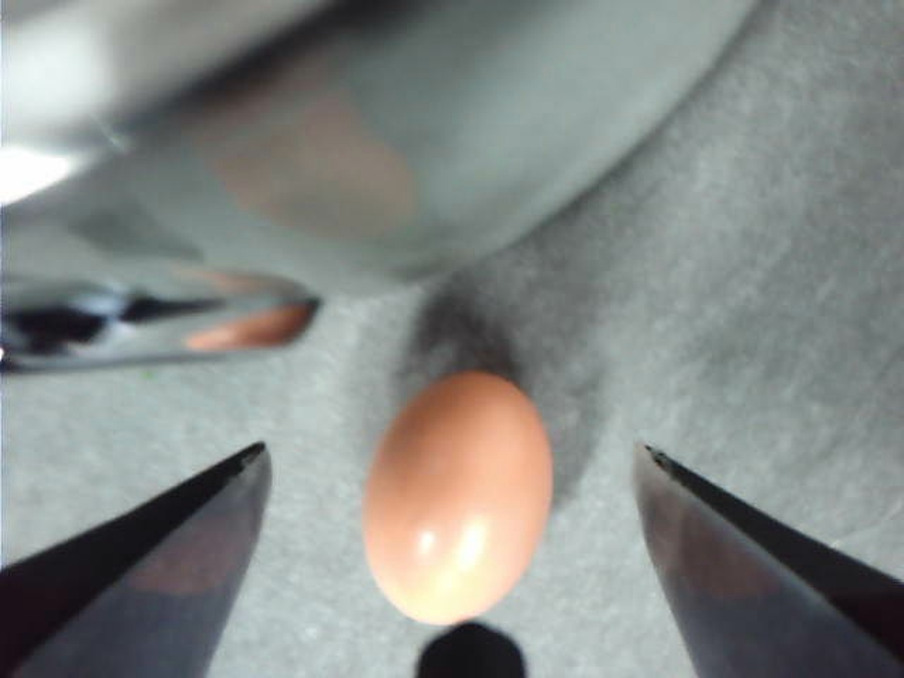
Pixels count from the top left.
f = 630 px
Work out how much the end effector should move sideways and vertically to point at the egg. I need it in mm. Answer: Left: 1mm, then down: 8mm.
